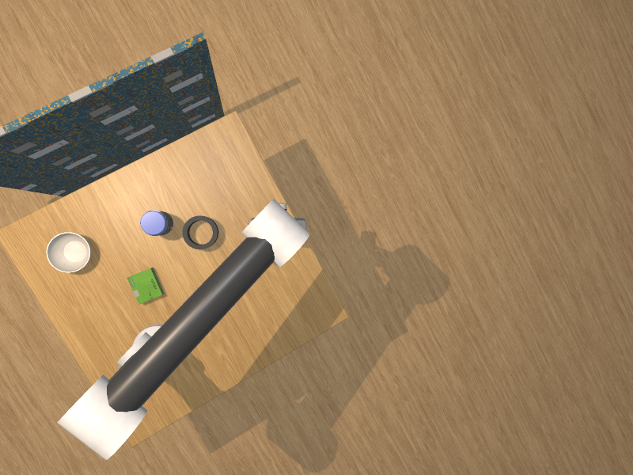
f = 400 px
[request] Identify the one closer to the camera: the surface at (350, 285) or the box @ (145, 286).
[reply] box @ (145, 286)
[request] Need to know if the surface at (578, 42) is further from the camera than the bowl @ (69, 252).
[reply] Yes.
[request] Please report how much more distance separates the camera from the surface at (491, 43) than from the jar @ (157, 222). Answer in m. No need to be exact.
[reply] 1.0
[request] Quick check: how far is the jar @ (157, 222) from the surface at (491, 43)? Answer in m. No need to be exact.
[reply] 2.0
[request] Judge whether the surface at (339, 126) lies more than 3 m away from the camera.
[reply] No.
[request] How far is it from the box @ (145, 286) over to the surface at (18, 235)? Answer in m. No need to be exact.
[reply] 0.4
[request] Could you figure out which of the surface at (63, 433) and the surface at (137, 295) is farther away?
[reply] surface at (63, 433)
